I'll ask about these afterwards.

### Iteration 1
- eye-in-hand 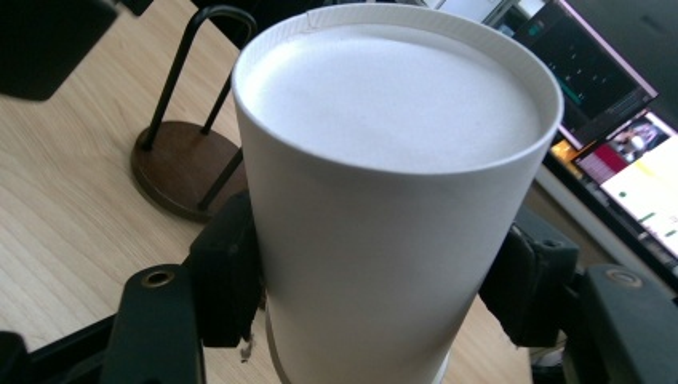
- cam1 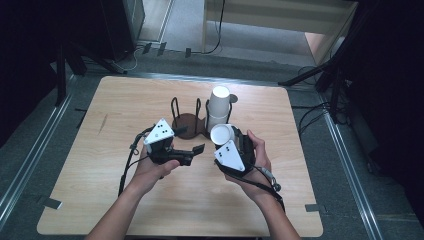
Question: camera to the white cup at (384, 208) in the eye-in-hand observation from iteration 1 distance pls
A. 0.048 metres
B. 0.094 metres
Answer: A


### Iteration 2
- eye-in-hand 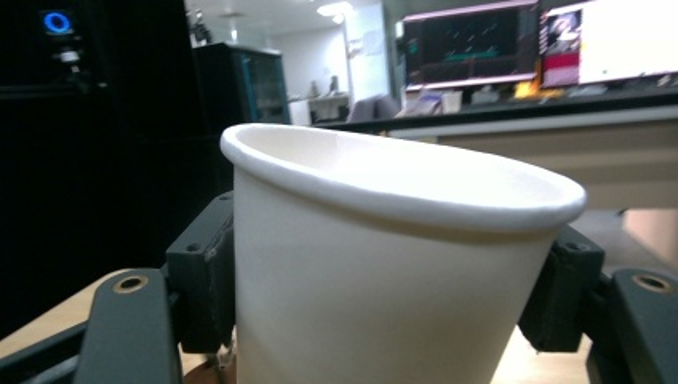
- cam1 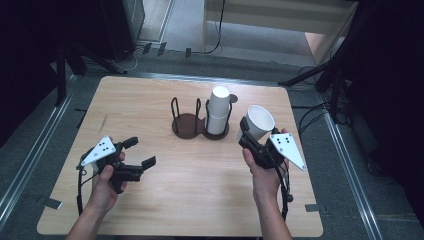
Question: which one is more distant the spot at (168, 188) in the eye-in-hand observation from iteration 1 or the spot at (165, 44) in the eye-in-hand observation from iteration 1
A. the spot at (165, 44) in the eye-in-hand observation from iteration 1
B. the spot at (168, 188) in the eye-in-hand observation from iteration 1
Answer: A


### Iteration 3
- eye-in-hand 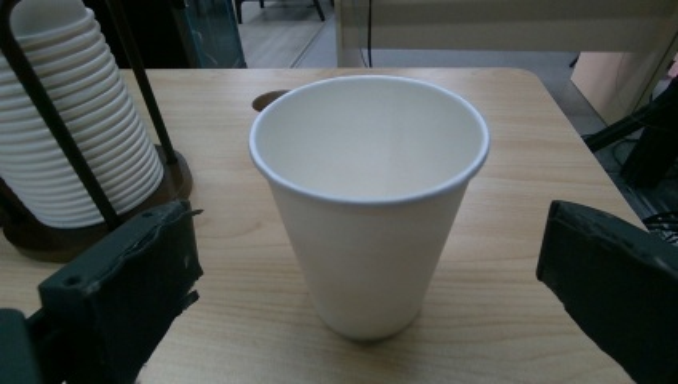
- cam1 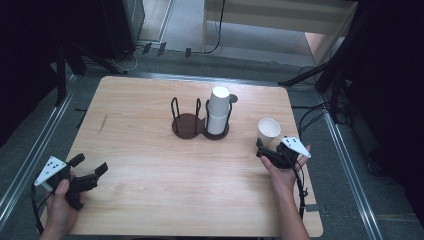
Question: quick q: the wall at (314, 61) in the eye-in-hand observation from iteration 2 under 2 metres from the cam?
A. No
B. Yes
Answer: A

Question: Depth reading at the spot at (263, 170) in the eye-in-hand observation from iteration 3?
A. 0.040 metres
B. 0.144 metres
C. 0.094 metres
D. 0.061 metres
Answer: C

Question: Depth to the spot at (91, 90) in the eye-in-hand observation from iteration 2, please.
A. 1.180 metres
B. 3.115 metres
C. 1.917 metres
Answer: A

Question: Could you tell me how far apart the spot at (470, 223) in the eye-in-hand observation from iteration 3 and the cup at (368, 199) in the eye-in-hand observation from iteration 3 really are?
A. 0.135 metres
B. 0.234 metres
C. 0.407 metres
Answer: A

